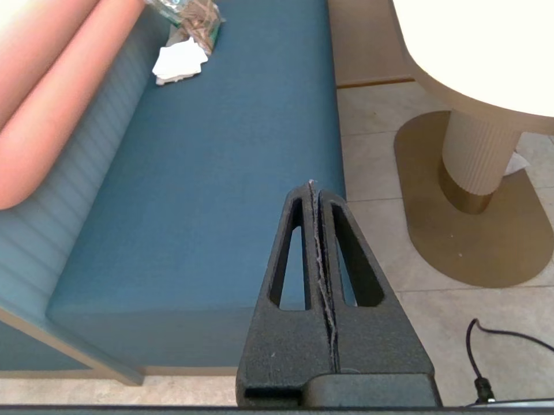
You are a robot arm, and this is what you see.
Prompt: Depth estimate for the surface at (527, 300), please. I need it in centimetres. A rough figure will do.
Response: 97 centimetres.

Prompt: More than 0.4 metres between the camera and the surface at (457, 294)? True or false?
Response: True.

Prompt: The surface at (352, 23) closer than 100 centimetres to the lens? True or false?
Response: False.

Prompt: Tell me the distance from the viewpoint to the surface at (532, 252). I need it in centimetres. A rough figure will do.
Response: 104 centimetres.

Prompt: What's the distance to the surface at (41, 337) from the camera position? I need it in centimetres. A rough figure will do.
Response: 65 centimetres.

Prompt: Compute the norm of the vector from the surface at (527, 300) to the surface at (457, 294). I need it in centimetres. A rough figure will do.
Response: 17 centimetres.

